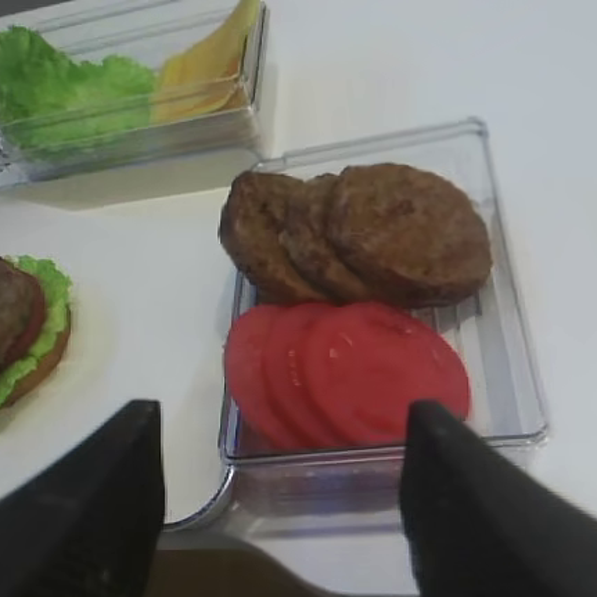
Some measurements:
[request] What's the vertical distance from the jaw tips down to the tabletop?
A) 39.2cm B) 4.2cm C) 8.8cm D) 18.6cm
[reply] D
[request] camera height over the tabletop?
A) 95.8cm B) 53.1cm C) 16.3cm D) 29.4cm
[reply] D
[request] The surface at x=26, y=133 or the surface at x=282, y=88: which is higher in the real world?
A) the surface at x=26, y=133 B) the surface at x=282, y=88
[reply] A
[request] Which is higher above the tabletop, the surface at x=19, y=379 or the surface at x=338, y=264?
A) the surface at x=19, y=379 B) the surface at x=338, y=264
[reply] B
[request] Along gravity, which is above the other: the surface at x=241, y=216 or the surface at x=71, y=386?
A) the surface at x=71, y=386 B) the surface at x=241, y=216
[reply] B
